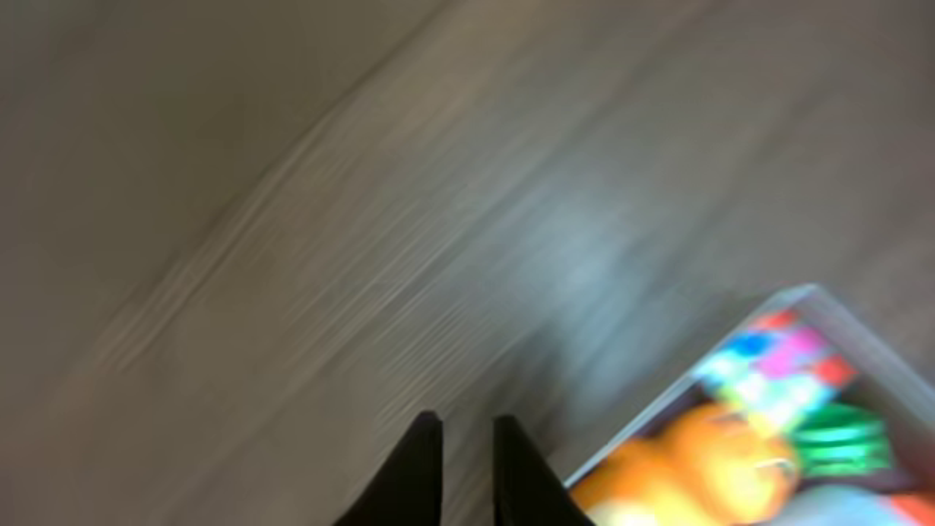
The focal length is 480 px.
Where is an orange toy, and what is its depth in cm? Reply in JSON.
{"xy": [712, 475], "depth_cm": 25.9}
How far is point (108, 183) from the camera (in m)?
0.421
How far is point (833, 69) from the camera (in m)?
0.349
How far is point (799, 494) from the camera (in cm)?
26.8
